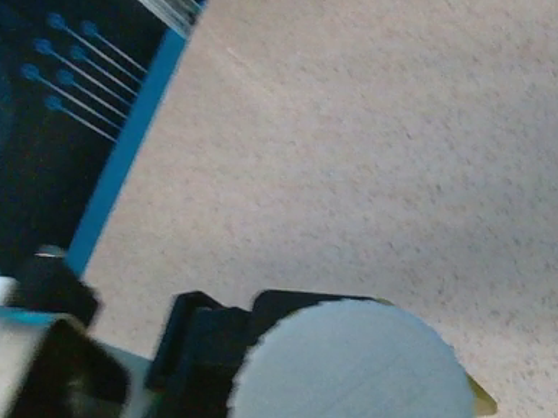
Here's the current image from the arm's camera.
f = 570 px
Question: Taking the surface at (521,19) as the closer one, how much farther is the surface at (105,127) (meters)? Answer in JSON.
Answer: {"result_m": 0.342}

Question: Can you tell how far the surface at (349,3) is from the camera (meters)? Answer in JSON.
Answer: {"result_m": 0.598}

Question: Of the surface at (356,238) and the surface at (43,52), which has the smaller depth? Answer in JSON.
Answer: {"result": "surface at (356,238)"}

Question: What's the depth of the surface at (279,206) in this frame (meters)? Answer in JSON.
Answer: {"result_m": 0.535}

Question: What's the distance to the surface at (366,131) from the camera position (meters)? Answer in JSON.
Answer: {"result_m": 0.504}

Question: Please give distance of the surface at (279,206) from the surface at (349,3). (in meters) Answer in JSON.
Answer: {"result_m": 0.234}

